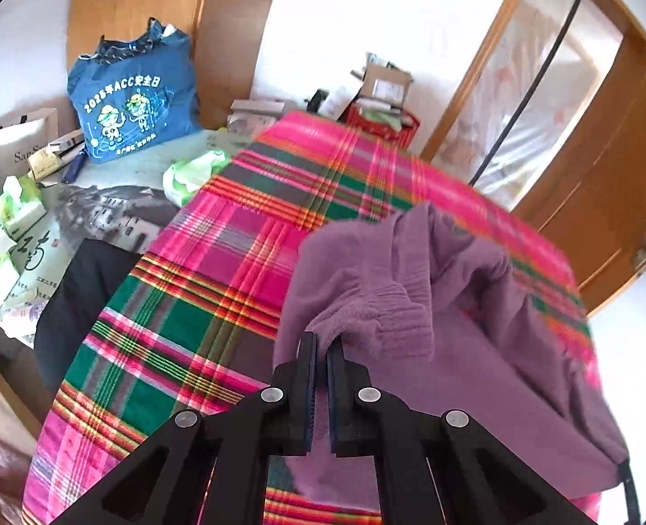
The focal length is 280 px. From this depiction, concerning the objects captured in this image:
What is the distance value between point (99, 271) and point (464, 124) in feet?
5.604

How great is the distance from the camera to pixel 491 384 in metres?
0.211

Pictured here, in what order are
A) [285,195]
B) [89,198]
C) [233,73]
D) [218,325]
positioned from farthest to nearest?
[233,73] > [89,198] > [285,195] > [218,325]

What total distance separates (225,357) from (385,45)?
1308 millimetres

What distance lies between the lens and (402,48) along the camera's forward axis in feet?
3.017

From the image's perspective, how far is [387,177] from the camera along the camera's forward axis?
42.6 cm

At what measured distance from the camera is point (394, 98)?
100.9 cm

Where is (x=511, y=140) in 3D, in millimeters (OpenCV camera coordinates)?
(1132, -738, 1278)

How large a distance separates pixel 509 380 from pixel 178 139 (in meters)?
0.736

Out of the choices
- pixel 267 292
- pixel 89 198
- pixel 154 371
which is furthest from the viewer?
pixel 89 198

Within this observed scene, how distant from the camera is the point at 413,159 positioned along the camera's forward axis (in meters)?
0.509

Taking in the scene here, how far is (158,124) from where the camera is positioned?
0.467 metres

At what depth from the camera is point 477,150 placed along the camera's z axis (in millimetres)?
1402

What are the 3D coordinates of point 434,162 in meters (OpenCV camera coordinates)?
(0.674, -0.607, 1.519)

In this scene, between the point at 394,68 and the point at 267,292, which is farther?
the point at 394,68

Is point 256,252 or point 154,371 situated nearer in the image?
point 154,371

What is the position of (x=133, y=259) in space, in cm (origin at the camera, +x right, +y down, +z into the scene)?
(-24.4, -0.5, 29.9)

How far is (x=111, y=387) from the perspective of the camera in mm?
149

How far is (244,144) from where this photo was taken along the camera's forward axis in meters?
0.593

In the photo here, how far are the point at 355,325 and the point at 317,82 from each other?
1.339m

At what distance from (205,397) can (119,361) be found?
2.99 inches

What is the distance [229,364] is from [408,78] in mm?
1250
